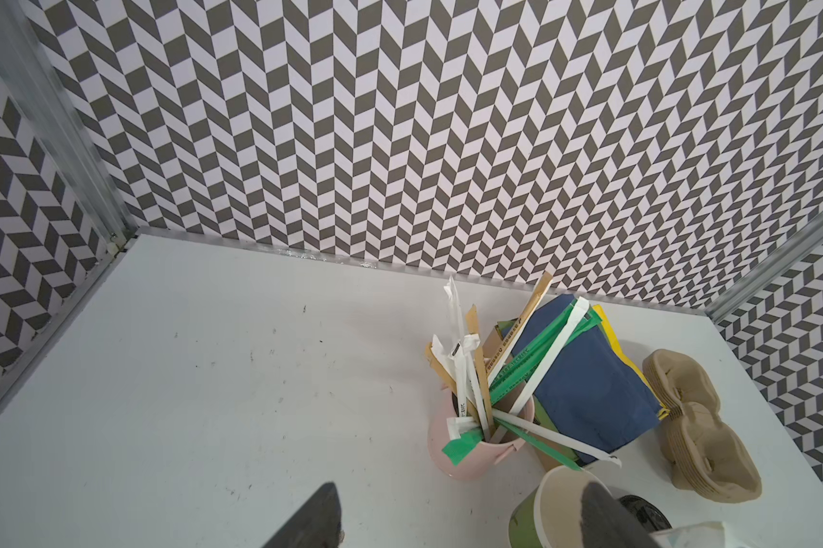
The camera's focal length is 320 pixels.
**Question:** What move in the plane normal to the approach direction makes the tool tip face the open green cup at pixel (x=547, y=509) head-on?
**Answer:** That's 10.1 cm to the right and 23.0 cm down.

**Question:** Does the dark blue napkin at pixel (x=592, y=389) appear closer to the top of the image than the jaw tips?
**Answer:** Yes.

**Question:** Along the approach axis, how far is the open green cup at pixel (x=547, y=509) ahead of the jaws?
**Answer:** That'd be 14.5 cm.

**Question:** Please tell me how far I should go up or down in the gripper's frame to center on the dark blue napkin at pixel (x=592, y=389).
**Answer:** The gripper's vertical error to the dark blue napkin at pixel (x=592, y=389), expressed in its own frame, is 19.6 cm down.

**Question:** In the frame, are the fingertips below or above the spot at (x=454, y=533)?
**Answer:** The fingertips appear above the spot at (x=454, y=533) in the frame.

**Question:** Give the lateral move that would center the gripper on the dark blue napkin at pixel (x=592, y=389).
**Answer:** Maybe 19.4 cm to the right.

